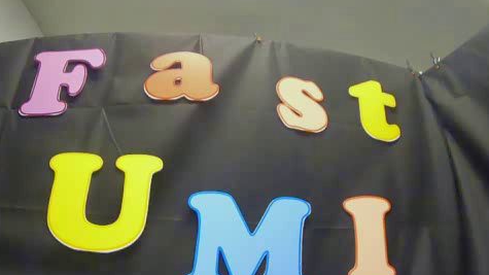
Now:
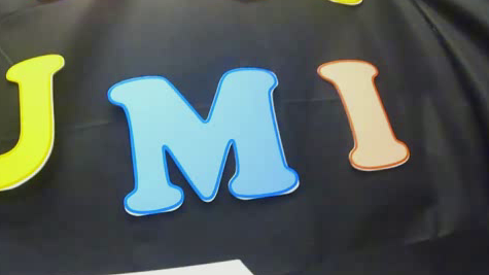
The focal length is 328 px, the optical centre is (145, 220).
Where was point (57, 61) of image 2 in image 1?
[157, 163]
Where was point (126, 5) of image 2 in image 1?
[215, 122]
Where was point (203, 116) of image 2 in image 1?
[251, 230]
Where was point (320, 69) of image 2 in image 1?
[345, 203]
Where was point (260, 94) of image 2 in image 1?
[296, 220]
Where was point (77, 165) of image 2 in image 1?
[154, 246]
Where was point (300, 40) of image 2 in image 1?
[337, 174]
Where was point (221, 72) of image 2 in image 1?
[272, 198]
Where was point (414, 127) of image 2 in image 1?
[406, 254]
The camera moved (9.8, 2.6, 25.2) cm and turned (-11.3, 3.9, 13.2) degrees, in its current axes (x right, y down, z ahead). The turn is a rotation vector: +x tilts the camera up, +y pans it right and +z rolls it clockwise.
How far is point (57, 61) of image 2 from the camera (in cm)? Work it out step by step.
In image 1: (157, 163)
Lens distortion: too large to triangulate
Depth ≈ 61.1 cm
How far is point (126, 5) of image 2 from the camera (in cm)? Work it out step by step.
In image 1: (215, 122)
Lens distortion: too large to triangulate
Depth ≈ 60.6 cm
